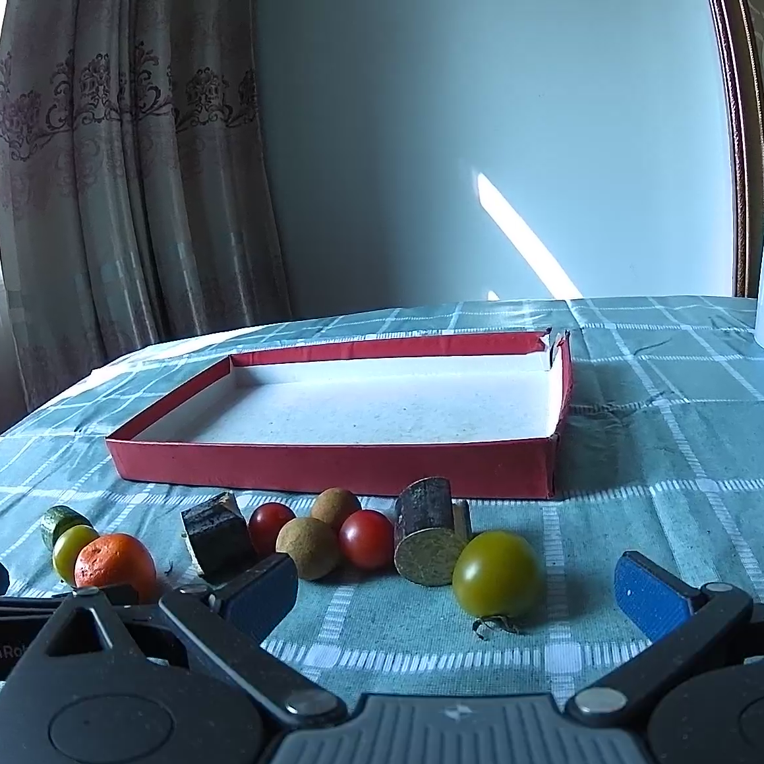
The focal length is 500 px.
Prompt: Turned a quarter turn counterclockwise, would the red cherry tomato at (364, 536) sit above the round green tomato at (496, 578) in the picture?
A) no
B) yes
Response: A) no

Prompt: If you're looking at the red cherry tomato at (364, 536) in the image and want to look at the round green tomato at (496, 578) next, which way do you shift your gaze, right or left?
A) right
B) left
Response: A) right

